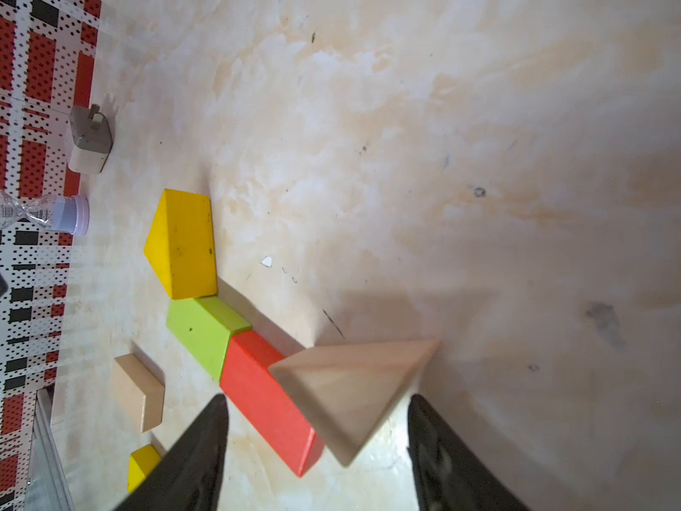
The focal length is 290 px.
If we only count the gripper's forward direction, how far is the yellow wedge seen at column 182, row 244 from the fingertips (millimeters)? 82 millimeters
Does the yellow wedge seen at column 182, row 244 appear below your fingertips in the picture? no
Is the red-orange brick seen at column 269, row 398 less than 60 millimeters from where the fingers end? yes
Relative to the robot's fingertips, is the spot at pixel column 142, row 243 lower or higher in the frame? higher
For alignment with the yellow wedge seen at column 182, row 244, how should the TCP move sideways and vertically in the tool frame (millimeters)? left 74 millimeters and up 20 millimeters
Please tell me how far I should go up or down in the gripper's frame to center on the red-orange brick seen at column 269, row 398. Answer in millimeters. down 24 millimeters
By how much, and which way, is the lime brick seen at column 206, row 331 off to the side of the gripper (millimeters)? left 59 millimeters
